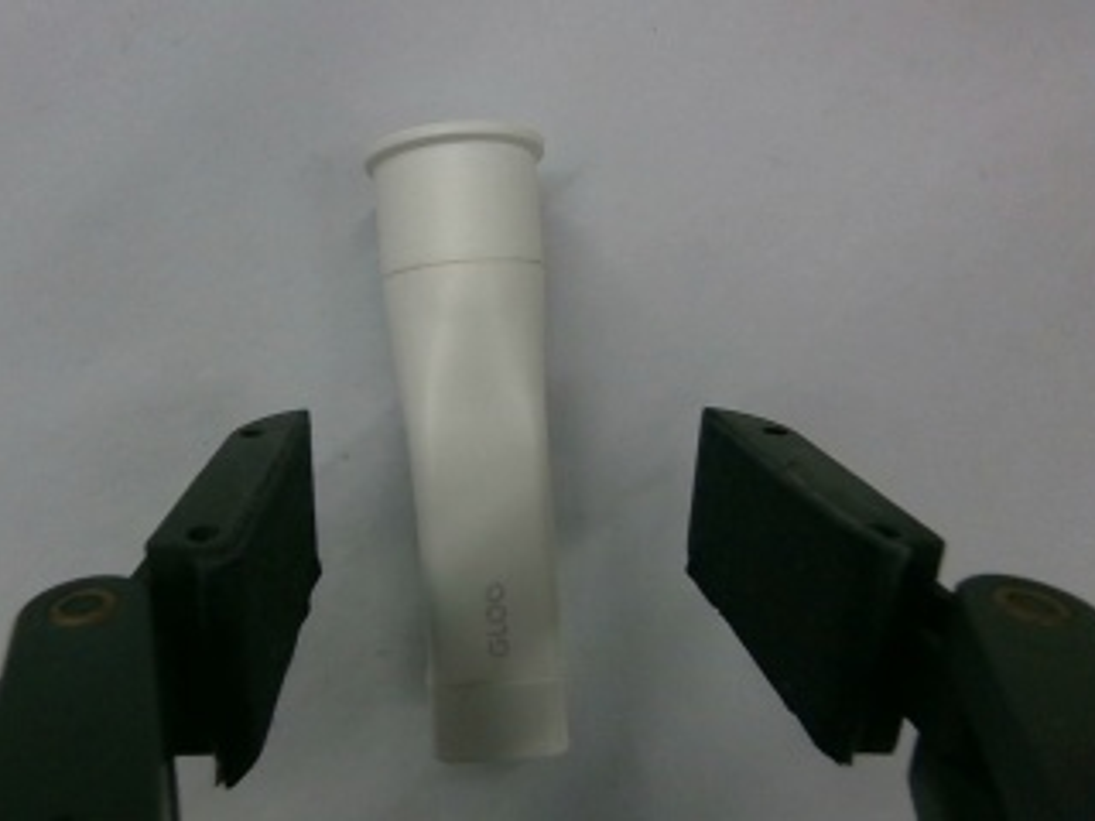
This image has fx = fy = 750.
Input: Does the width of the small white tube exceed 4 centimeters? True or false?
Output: False.
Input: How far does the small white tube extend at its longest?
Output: About 9.3 centimeters.
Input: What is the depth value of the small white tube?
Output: About 11.0 centimeters.
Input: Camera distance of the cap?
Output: About 10.7 centimeters.
